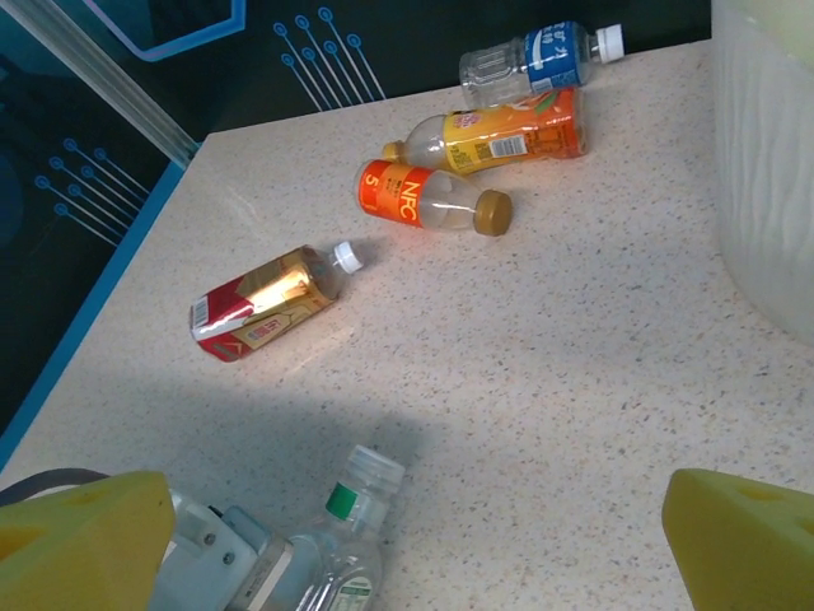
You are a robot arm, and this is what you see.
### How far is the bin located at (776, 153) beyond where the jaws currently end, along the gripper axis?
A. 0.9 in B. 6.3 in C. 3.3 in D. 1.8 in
B

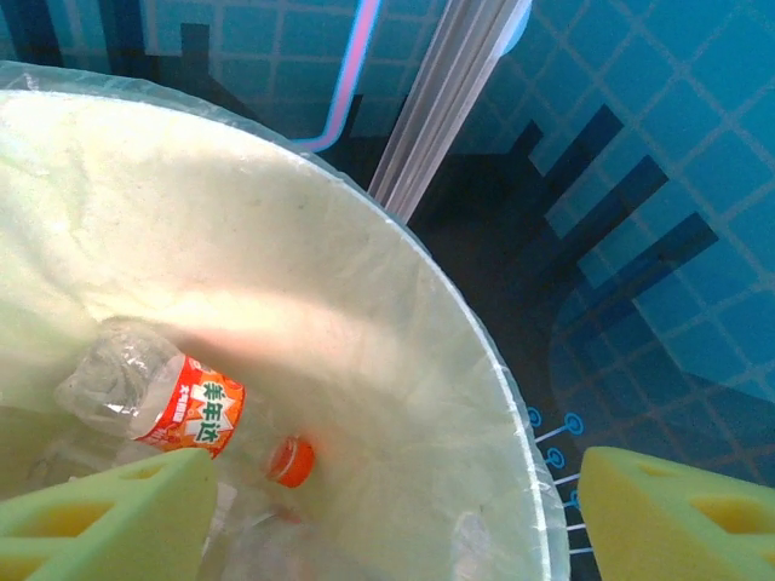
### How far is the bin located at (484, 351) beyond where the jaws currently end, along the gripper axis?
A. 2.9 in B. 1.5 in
A

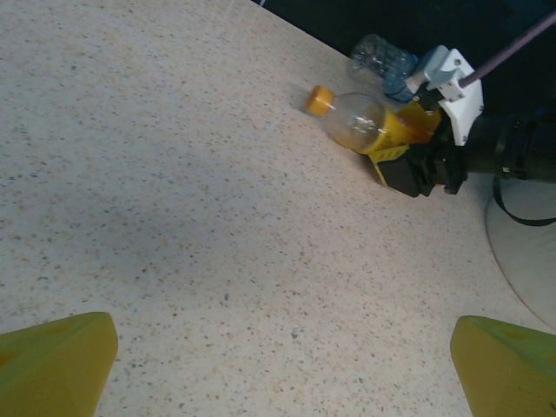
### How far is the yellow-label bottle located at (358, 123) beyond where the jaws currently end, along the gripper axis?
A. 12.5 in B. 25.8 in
A

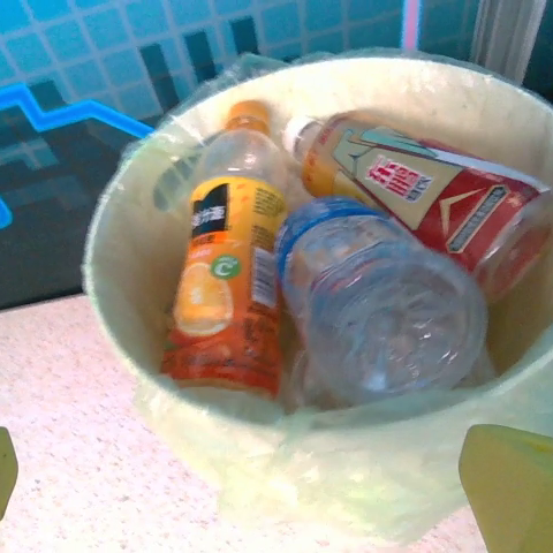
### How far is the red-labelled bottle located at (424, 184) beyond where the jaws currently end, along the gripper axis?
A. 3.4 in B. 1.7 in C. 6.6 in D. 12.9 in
C

